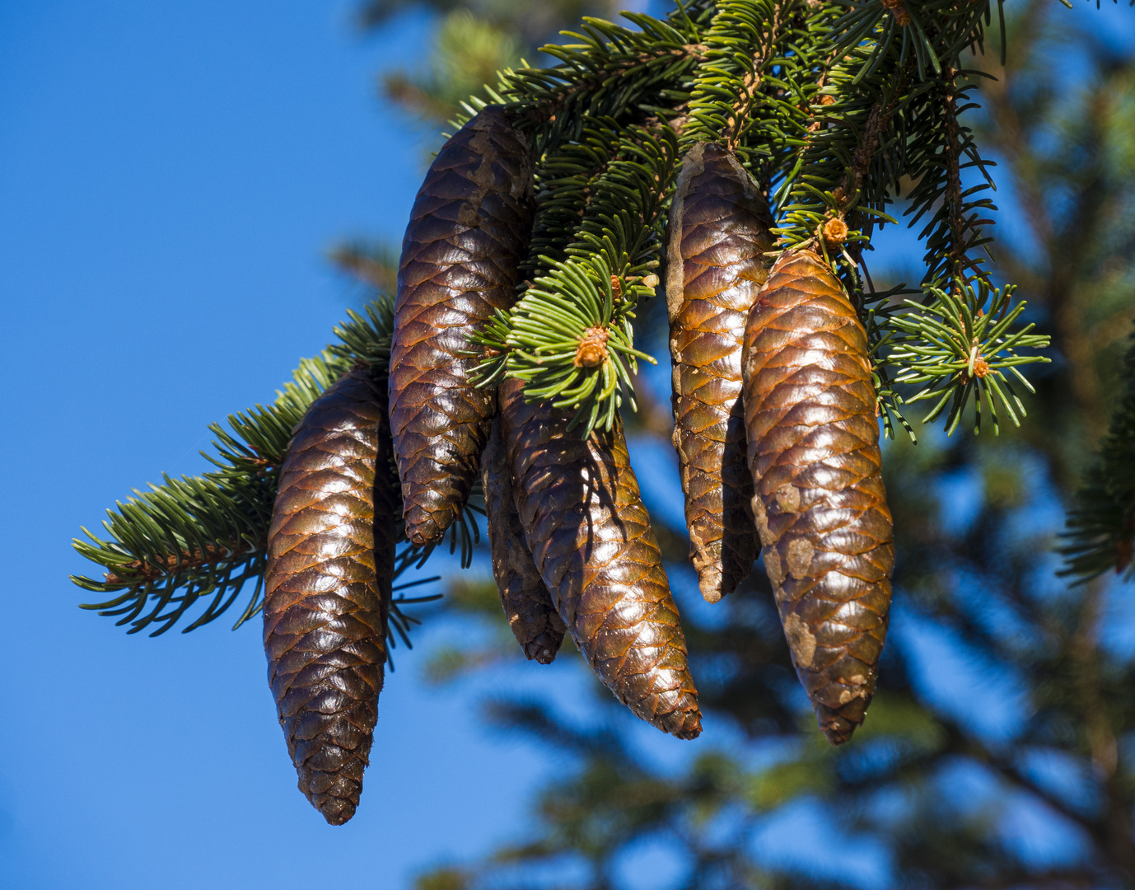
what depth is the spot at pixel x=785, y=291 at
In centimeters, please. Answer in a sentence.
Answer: The range from the camera to the spot at pixel x=785, y=291 is 36.0 centimeters.
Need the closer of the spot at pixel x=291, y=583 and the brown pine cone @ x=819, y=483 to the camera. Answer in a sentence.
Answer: Comparing the spot at pixel x=291, y=583 and the brown pine cone @ x=819, y=483, the smaller distance from the camera belongs to the brown pine cone @ x=819, y=483.
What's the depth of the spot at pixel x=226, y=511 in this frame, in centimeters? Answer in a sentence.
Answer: The z-distance from the camera to the spot at pixel x=226, y=511 is 46.3 centimeters.
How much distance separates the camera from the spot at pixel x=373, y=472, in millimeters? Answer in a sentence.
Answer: Looking through the camera, the spot at pixel x=373, y=472 is about 432 millimeters away.
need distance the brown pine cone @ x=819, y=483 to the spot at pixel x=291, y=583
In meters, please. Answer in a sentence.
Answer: The estimated distance from the spot at pixel x=291, y=583 to the brown pine cone @ x=819, y=483 is 0.165 meters.
